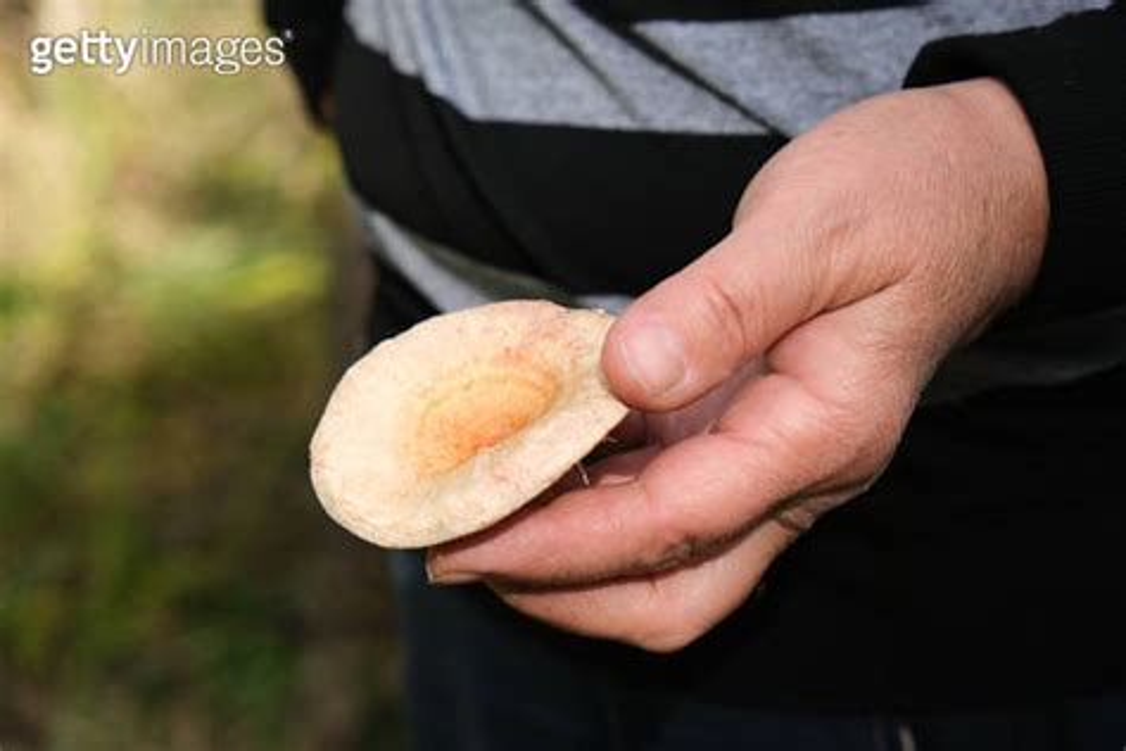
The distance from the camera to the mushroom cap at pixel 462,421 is 47.8 cm.
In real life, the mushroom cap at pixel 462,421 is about 7.5 cm long.
